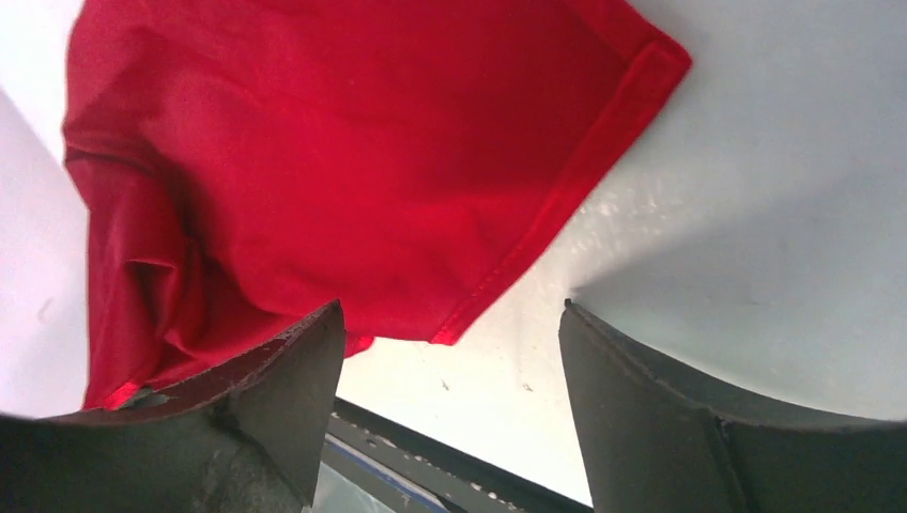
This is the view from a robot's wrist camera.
The left-right offset of the red cloth seen at 351,150 with respect to the end effector is 35 millimeters left.
The fingertips would come level with the red cloth seen at 351,150 after a forward move of 48 millimeters.
